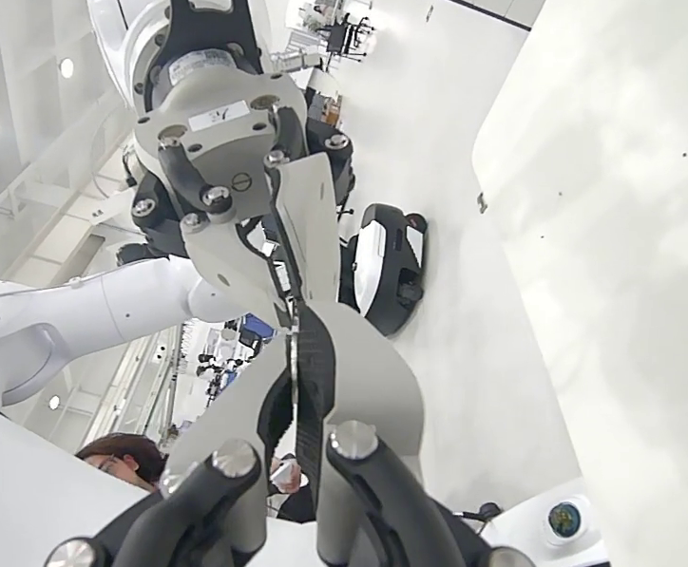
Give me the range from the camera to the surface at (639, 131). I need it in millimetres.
Roughly 293 millimetres from the viewpoint.
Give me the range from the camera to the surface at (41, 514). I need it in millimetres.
Roughly 307 millimetres from the viewpoint.
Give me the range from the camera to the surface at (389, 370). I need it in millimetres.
Roughly 104 millimetres from the viewpoint.
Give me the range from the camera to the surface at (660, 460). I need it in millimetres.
Roughly 210 millimetres from the viewpoint.
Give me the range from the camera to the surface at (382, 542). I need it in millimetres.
Roughly 70 millimetres from the viewpoint.
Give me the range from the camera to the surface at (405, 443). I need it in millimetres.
Roughly 94 millimetres from the viewpoint.
